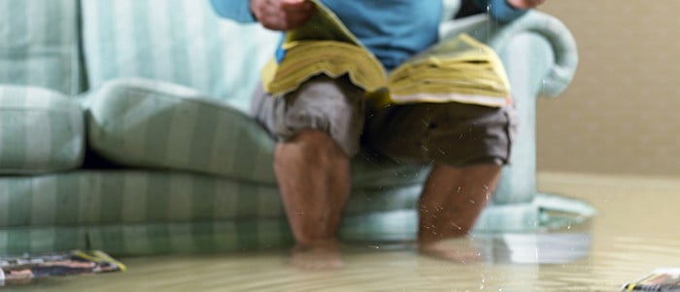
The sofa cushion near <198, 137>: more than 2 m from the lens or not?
yes
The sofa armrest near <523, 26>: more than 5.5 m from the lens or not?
no
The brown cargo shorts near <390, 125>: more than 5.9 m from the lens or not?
no
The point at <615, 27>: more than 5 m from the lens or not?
no
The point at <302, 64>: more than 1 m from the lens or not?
yes
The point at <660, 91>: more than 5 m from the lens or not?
no
